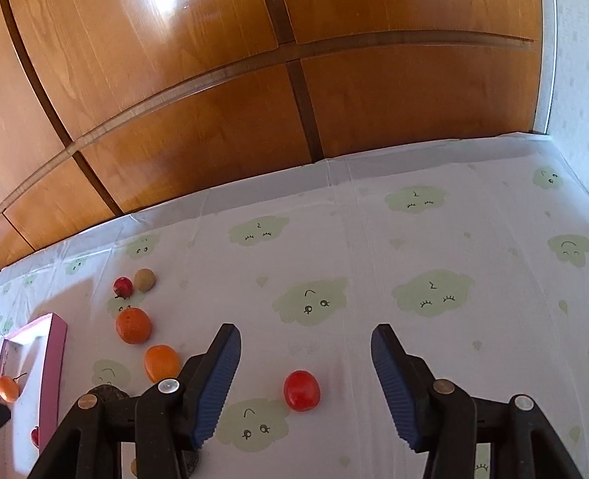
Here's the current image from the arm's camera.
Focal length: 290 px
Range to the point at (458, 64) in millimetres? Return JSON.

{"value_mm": 296}

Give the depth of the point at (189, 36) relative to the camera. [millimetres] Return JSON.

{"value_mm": 279}

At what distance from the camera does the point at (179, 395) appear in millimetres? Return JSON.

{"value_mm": 68}

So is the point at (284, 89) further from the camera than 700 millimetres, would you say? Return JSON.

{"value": false}

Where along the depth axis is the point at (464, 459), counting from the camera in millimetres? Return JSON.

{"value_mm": 41}

